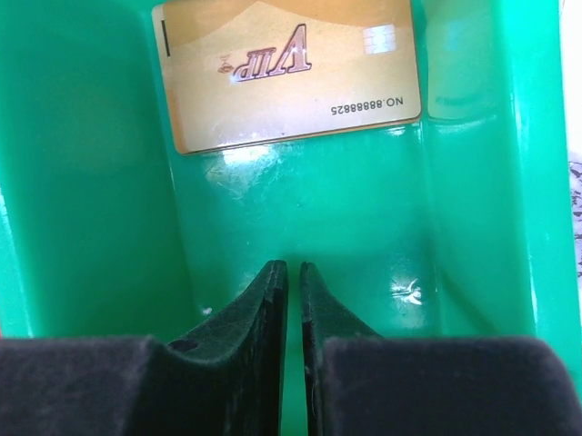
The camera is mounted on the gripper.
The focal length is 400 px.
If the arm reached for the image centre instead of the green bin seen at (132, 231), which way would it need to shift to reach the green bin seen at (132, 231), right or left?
left
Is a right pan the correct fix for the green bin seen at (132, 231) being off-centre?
no
